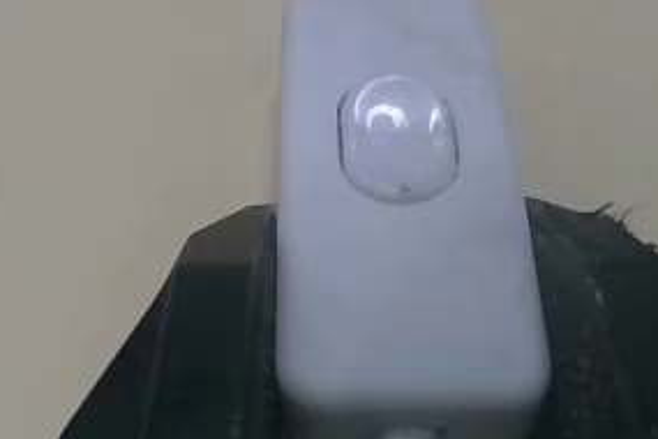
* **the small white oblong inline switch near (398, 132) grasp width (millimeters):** 12
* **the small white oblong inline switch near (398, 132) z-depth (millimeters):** 94
